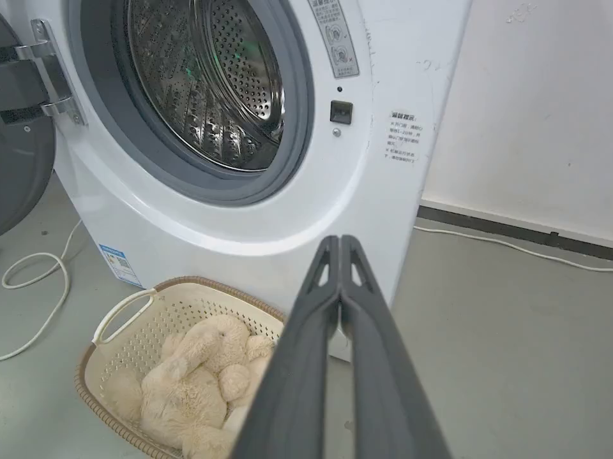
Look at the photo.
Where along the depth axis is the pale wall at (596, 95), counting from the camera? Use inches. About 23.2 inches
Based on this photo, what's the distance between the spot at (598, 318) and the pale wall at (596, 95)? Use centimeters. About 49.7 centimeters
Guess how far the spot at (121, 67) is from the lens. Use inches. About 18.5 inches
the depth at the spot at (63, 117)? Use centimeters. About 47.7 centimeters
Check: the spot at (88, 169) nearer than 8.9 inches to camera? No
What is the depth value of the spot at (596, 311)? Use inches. About 26.0 inches
